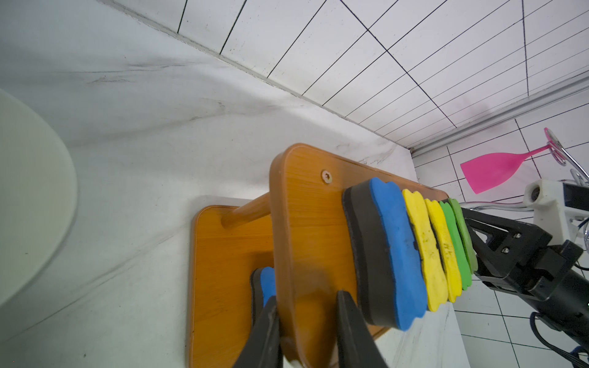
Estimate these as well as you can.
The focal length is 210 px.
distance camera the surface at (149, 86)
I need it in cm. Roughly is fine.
21 centimetres.
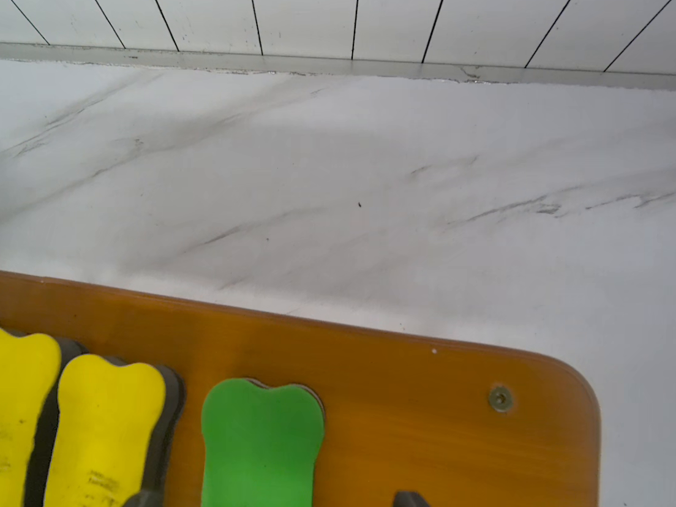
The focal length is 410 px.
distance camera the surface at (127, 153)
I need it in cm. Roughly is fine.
33 centimetres.
